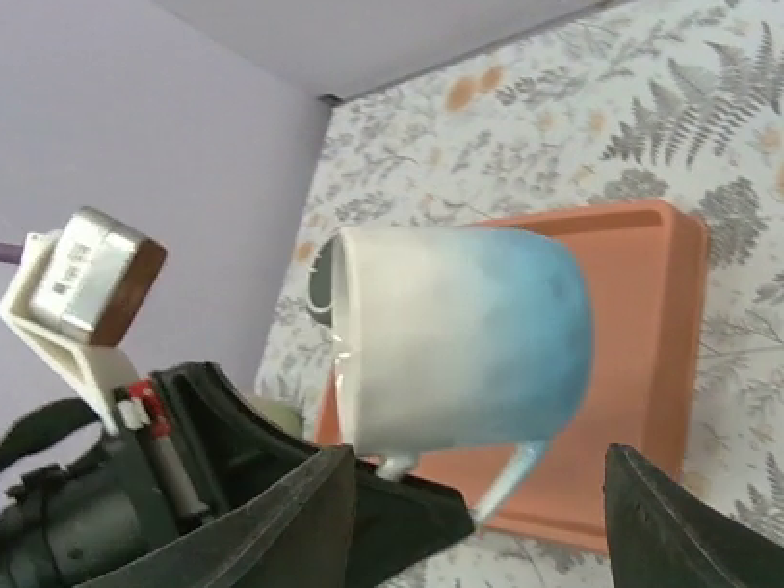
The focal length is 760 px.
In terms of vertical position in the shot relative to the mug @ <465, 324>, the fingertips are further down.
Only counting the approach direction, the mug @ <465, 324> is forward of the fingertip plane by 0.096m.
